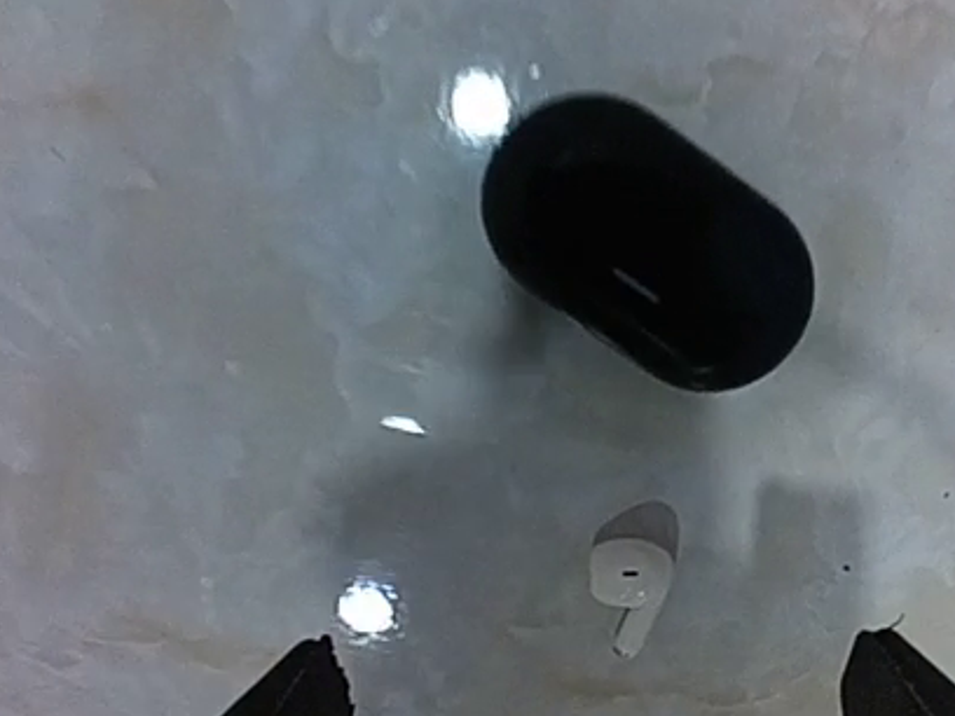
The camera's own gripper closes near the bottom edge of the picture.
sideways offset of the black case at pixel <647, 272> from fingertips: right: 10 mm
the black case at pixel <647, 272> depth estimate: 138 mm
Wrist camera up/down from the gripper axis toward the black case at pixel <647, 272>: up
